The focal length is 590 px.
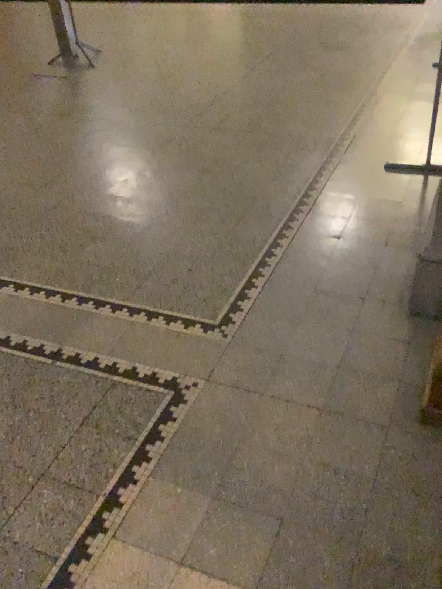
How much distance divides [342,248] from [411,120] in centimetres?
154

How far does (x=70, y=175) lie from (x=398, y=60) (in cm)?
286

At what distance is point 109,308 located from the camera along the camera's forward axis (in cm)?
234

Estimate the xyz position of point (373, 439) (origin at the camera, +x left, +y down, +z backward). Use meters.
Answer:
(-0.45, 0.43, -1.72)

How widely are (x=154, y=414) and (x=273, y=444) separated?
1.31 feet

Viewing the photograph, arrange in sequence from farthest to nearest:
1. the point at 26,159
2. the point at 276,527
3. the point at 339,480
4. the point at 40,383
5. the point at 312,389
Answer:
the point at 26,159, the point at 40,383, the point at 312,389, the point at 339,480, the point at 276,527

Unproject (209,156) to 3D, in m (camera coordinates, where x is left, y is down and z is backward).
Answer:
(0.07, -0.81, -3.46)

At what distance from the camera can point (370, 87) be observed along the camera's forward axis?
421cm

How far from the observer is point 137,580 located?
1439mm

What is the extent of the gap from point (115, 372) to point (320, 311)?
79 cm

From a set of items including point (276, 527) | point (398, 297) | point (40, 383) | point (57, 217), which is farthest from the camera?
point (57, 217)

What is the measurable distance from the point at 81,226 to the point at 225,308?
1.03 metres

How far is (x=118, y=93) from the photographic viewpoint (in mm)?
4623

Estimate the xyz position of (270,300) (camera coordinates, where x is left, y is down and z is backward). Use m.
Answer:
(-0.19, 0.02, -2.29)

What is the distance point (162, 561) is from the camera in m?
1.48

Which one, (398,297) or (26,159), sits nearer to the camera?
(398,297)

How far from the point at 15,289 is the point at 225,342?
997 millimetres

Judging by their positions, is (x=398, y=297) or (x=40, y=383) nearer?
(x=40, y=383)

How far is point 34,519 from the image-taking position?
1.61 meters

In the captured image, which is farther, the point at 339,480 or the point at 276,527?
the point at 339,480

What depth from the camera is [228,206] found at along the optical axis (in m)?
2.95

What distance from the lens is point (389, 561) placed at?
56.0 inches

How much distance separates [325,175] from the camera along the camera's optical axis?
314 centimetres
